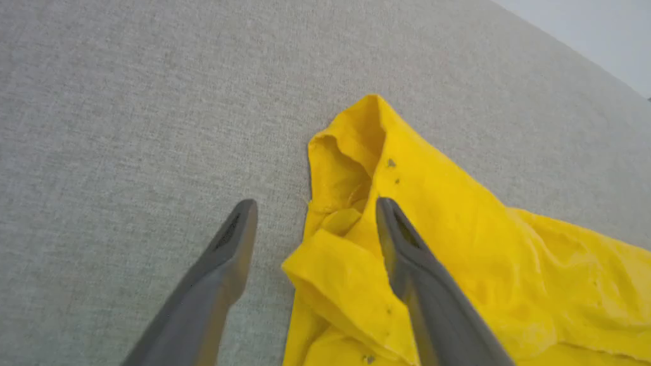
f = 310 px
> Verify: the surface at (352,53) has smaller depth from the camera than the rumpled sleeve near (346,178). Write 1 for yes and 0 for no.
0
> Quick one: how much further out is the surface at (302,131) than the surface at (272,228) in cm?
roughly 2.5 centimeters
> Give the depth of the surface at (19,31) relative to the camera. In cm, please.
roughly 13.1 centimeters
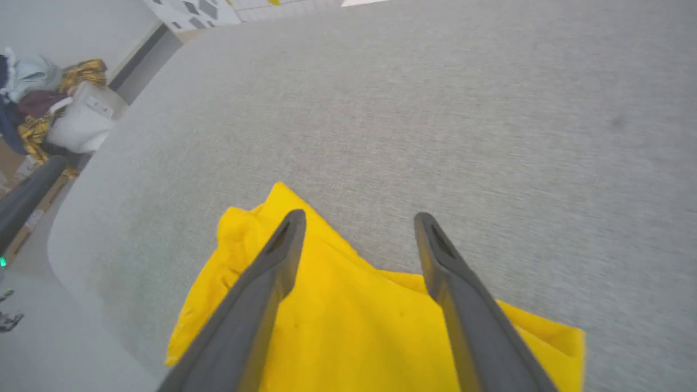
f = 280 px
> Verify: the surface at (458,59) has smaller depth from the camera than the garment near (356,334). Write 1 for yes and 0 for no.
0
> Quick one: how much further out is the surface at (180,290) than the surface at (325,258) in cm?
roughly 4.4 centimeters
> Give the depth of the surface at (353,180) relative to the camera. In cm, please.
roughly 21.0 centimeters
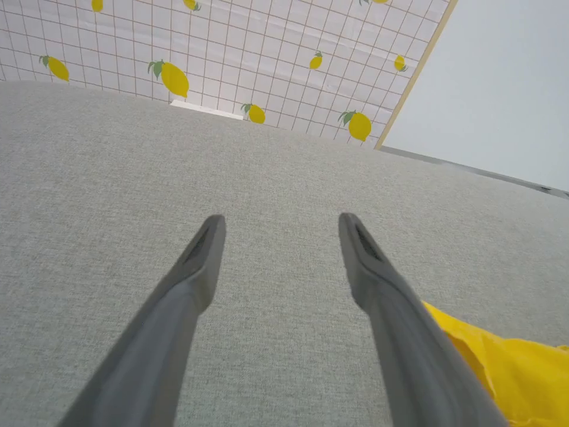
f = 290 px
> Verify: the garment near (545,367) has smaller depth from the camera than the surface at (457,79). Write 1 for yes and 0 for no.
1
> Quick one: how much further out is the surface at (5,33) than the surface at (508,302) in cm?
roughly 43.6 centimeters
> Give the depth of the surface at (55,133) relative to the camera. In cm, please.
roughly 27.2 centimeters
